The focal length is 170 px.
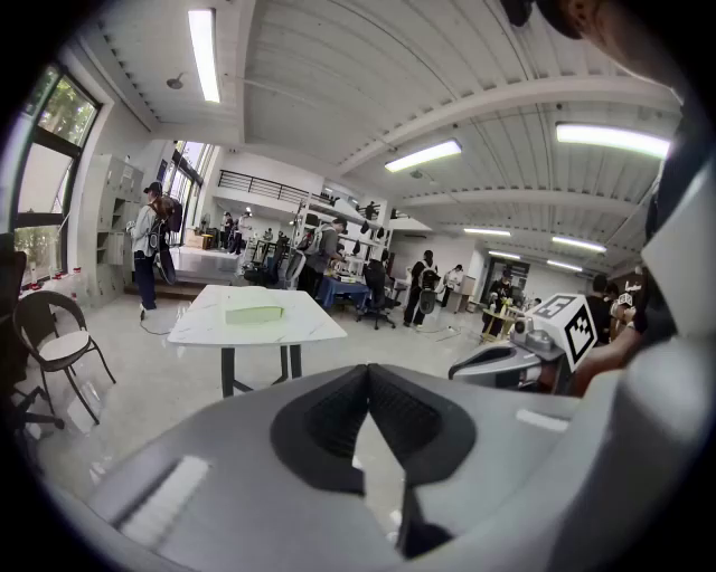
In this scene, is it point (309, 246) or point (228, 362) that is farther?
point (309, 246)

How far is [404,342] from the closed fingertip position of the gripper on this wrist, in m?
2.61

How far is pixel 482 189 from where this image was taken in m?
2.52

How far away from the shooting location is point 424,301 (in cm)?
317.5

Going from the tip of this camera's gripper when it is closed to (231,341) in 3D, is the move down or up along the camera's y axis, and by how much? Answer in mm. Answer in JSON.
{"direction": "down", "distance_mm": 145}

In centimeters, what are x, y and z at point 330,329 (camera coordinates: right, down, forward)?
(-13.9, 21.3, 78.2)

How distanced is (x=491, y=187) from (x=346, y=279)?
3.10 meters

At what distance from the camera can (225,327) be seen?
0.54m

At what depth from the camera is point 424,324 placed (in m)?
3.48

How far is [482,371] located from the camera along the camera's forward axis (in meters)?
0.15

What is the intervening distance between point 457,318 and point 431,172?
3860mm

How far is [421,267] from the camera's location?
10.360 ft

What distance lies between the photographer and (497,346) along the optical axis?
18.3 centimetres

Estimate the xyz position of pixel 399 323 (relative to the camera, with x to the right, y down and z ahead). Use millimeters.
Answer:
(792, 768, 3221)

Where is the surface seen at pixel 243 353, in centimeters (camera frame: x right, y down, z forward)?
(-111.8, 66.6, 136.5)

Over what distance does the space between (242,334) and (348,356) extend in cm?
146.2

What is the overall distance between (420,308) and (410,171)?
2.66 m

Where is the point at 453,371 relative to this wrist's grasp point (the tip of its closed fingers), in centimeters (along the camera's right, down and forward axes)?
(10.9, 5.5, 7.1)

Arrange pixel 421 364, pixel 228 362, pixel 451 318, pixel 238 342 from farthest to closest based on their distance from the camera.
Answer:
pixel 451 318, pixel 421 364, pixel 228 362, pixel 238 342

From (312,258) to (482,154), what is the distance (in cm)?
283.1

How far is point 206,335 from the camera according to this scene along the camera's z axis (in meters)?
0.46

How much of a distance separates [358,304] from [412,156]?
239.4 cm

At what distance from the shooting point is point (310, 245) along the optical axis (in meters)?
2.19

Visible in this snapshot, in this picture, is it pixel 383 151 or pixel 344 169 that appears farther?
pixel 344 169

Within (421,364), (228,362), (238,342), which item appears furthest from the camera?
(421,364)

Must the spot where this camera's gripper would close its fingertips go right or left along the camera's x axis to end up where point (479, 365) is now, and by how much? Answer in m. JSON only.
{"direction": "right", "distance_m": 0.135}

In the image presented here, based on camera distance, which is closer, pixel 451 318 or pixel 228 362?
pixel 228 362
